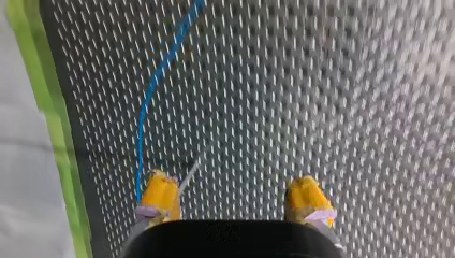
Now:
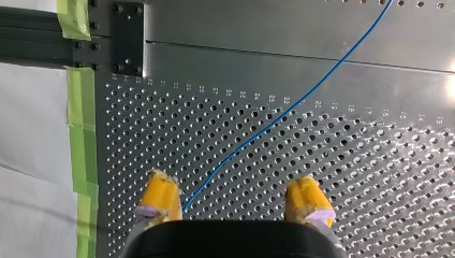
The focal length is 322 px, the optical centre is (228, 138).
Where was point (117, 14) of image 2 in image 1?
out of view
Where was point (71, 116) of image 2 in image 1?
[15, 20]
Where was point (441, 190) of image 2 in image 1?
out of view
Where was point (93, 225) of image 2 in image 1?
[71, 149]
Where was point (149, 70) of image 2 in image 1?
out of view
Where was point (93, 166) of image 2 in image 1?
[54, 79]
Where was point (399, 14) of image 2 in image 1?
out of view
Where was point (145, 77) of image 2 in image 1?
out of view
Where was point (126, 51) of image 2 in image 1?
out of view
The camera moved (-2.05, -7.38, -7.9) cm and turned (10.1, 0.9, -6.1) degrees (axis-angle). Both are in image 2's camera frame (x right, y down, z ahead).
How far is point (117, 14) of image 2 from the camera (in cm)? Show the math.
Match in image 1: out of view, so can't triangulate
Depth ~ 45.5 cm
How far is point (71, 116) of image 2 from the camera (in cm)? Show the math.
Match in image 1: (15, 20)
Lens distortion: small
Without the rotation = (15, 20) rotated by (-10.1, -0.9, 6.1) degrees = (29, 59)
Disparity in y = 59 - 116 = -57 px
Pixels from centre = 59 - 138 = -79 px
Depth = (focal length * move down - pixels from centre * move ahead) / disparity = (322 * (-7.38) - (-79) * (-7.9)) / (-57) = (-2376.36 - 624.1) / (-57) = -3000.46 / (-57) = 52.6 cm
